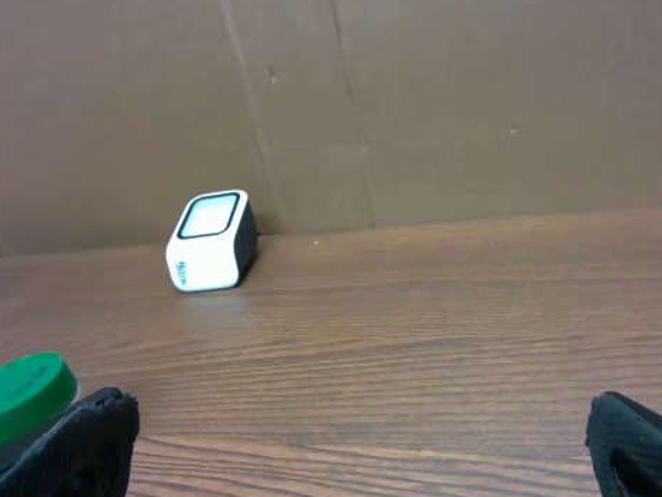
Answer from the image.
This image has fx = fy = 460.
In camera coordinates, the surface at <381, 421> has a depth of 33 centimetres.
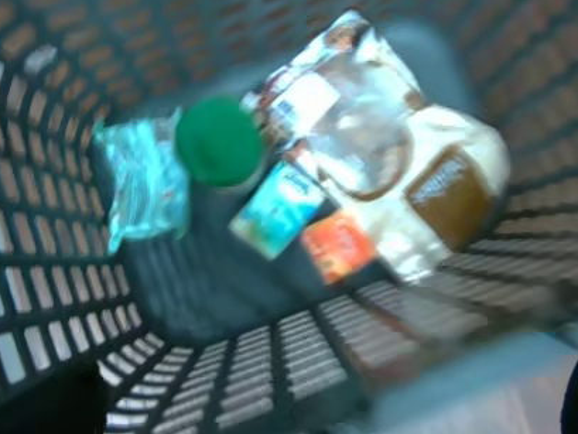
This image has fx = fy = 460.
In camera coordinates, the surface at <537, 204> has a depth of 38 centimetres.
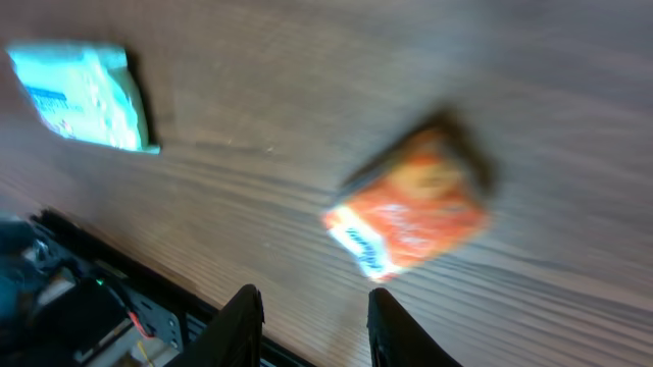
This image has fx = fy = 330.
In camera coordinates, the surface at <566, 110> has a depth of 13 centimetres.
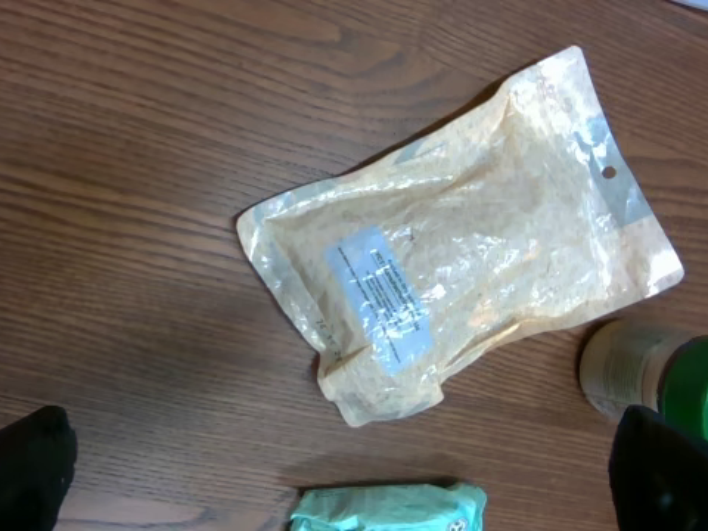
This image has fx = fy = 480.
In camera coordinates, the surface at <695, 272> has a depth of 36 centimetres.
